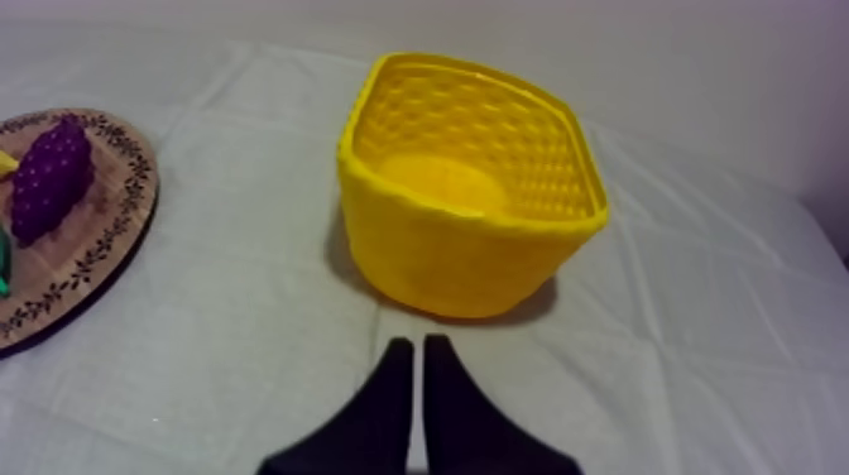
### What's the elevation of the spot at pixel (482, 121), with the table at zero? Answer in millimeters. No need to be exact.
About 52 mm.

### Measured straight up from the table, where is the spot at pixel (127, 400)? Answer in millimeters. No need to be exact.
About 0 mm.

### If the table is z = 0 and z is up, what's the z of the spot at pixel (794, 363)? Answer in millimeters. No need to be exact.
About 0 mm.

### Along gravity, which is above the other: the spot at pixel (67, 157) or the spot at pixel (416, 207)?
The spot at pixel (416, 207).

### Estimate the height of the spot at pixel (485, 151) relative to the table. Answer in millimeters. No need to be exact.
About 25 mm.

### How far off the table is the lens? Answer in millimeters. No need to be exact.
About 273 mm.

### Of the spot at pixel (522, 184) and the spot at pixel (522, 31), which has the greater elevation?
The spot at pixel (522, 31).

